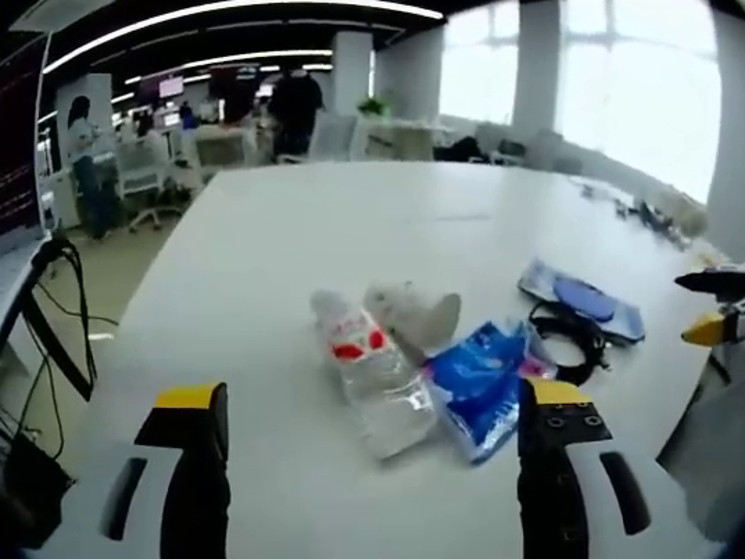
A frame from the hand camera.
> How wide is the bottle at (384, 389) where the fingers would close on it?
5.0 centimeters
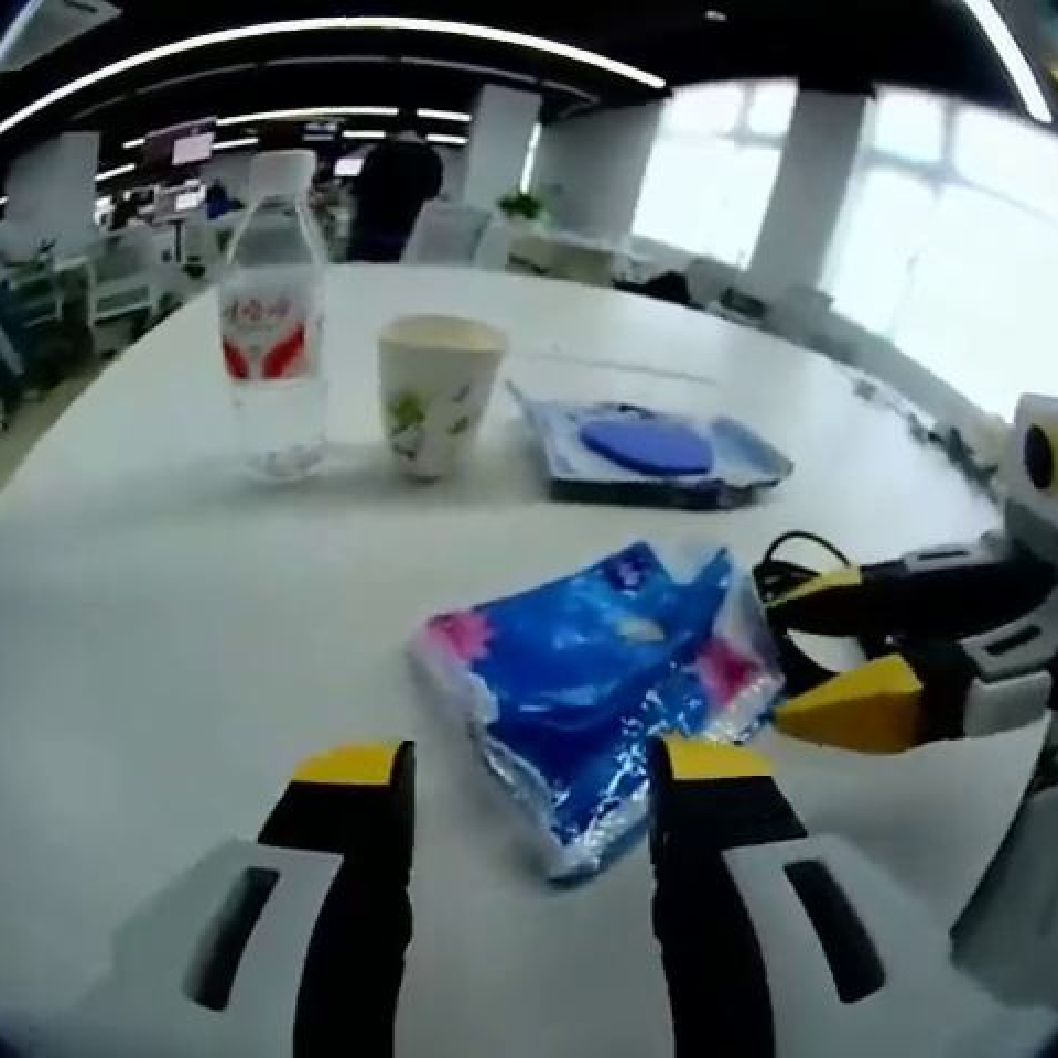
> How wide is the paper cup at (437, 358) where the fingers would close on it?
5.6 centimeters
